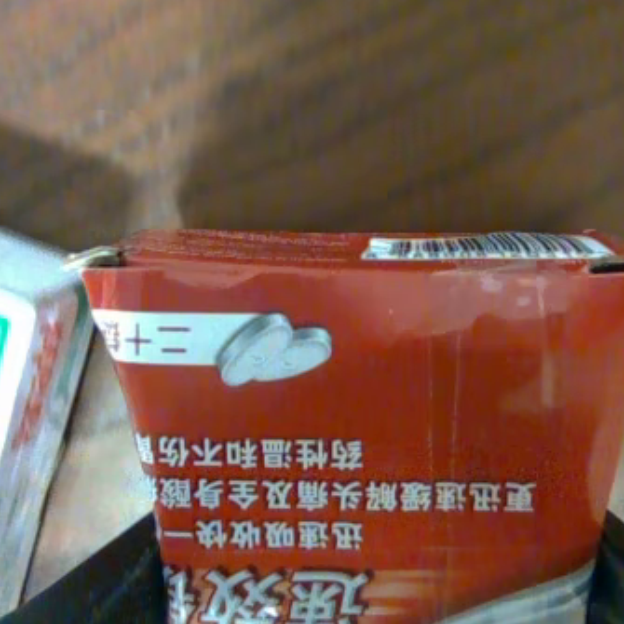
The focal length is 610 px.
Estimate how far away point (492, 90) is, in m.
0.093
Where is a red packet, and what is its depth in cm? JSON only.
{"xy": [380, 380], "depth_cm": 6.5}
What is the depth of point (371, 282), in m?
0.063
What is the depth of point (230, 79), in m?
0.096
